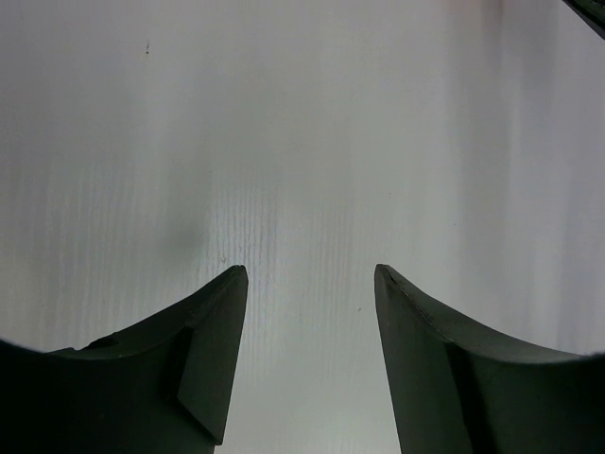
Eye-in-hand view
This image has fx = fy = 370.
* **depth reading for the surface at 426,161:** 11.9 in.
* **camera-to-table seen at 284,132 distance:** 9.0 in.
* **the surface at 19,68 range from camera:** 6.2 in.
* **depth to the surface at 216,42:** 8.0 in.
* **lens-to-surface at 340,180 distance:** 10.1 in.
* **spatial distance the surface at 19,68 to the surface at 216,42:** 3.6 in.
